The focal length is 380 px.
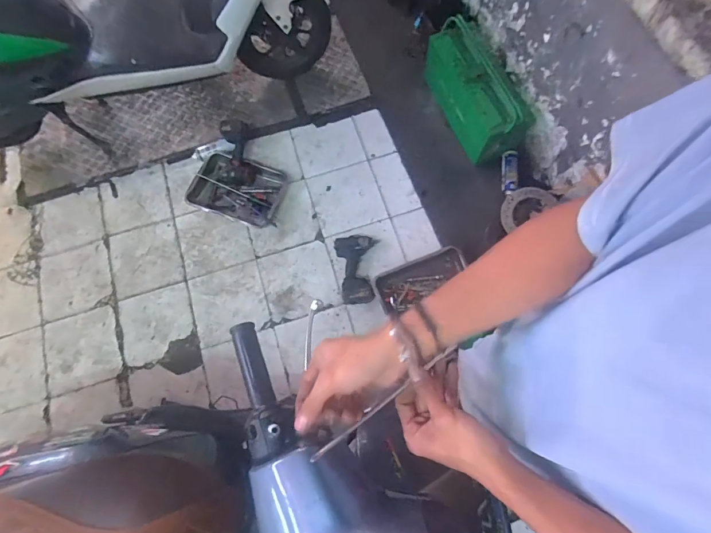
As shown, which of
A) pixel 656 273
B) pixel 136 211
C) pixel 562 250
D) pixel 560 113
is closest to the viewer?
pixel 656 273

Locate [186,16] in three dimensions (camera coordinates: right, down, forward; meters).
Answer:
(-0.647, -0.957, 1.442)

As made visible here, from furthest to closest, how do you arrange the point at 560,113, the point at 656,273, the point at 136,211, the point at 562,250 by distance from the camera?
the point at 136,211, the point at 560,113, the point at 562,250, the point at 656,273

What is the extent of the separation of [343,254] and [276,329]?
16.26 inches

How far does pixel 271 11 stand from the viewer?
4.758ft

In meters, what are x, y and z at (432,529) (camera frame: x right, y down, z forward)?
(0.081, 0.278, 0.398)

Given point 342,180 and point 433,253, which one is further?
point 342,180

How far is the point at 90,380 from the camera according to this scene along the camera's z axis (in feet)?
4.87

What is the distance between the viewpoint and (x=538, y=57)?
4.948ft

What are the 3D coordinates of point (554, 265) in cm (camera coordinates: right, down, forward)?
(19.7, -0.1, 37.4)

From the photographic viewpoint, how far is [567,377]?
360mm

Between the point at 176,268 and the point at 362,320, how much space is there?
820 millimetres

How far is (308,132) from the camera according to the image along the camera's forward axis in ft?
5.86

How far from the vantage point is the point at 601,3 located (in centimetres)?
114.3

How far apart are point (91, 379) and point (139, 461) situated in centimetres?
89.1

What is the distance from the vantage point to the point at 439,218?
5.415 ft

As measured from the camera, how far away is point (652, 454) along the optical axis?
0.874ft

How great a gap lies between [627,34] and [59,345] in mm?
2265

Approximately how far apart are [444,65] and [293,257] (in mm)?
1048

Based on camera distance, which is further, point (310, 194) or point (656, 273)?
point (310, 194)

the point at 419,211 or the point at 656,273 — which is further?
the point at 419,211

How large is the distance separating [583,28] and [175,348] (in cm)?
188.1

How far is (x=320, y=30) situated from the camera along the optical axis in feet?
5.65
